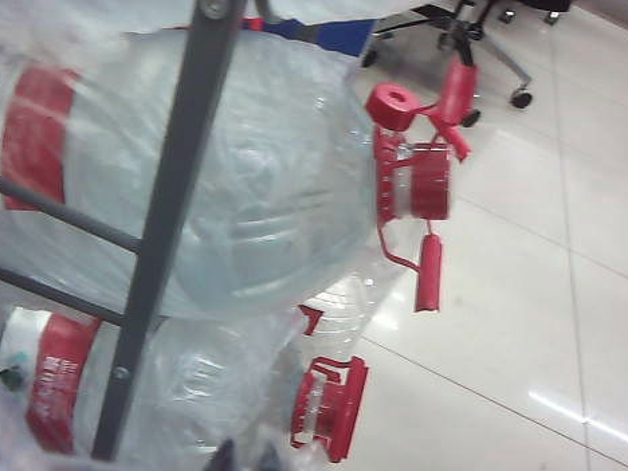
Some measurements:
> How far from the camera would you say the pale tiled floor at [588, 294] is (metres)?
About 1.276 m.
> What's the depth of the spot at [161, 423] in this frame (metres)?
0.565 m, roughly.
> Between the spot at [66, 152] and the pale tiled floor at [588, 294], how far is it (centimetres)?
roughly 115.0 cm
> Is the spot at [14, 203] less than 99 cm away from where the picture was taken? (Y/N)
Y
